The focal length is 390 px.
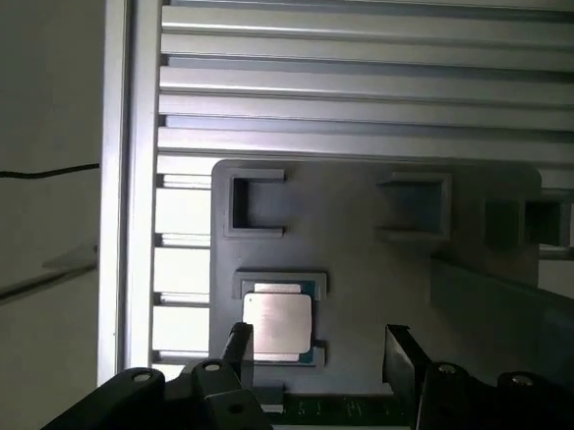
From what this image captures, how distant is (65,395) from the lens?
108.2 centimetres

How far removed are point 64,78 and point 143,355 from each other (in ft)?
3.467

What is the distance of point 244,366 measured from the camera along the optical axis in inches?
4.89

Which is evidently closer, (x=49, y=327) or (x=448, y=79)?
(x=448, y=79)

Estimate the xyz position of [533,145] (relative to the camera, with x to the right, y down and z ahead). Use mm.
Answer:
(165, -47, 258)

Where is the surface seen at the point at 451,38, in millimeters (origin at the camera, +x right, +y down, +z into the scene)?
(109, -117, 256)

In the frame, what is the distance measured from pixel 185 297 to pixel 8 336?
1.115 meters

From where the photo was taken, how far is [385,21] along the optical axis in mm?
256

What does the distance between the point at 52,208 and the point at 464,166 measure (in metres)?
1.109

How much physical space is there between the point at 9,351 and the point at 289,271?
3.886 feet

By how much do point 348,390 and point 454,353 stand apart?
7.5cm

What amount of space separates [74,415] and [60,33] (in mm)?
1249

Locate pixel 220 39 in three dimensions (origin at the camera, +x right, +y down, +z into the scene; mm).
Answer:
(-44, -115, 255)

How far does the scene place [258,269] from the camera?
252 mm

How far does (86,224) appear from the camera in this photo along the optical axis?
3.486 ft

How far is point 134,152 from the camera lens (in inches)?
10.16

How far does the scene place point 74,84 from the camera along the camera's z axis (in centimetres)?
105.8

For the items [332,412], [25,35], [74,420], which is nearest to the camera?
[74,420]

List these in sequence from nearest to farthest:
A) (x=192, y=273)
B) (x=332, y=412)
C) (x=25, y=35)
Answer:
1. (x=332, y=412)
2. (x=192, y=273)
3. (x=25, y=35)

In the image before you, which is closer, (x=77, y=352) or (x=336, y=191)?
(x=336, y=191)

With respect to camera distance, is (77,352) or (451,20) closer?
(451,20)

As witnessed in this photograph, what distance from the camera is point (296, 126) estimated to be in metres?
0.258

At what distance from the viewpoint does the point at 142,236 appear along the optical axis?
0.847 feet
